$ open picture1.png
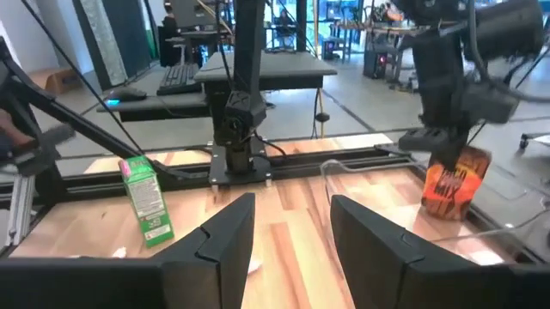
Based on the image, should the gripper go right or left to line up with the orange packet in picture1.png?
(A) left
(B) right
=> B
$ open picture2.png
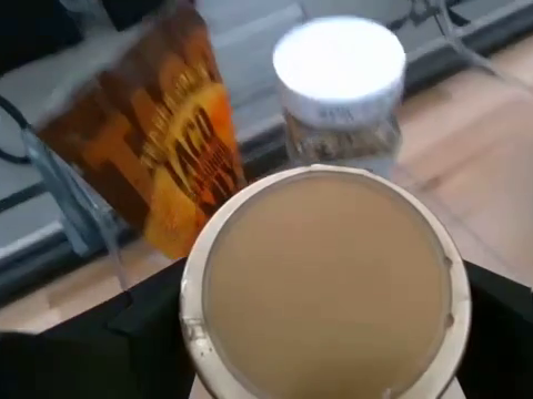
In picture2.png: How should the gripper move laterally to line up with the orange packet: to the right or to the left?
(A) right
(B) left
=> B
